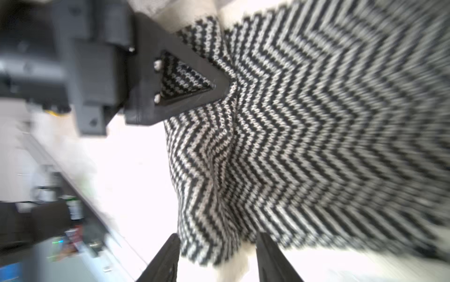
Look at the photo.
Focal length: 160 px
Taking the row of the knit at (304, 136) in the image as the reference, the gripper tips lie below it.
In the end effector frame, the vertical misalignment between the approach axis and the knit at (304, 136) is 3.5 cm up.
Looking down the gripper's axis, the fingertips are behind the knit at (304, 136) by 5.6 cm.
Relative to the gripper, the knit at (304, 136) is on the right.
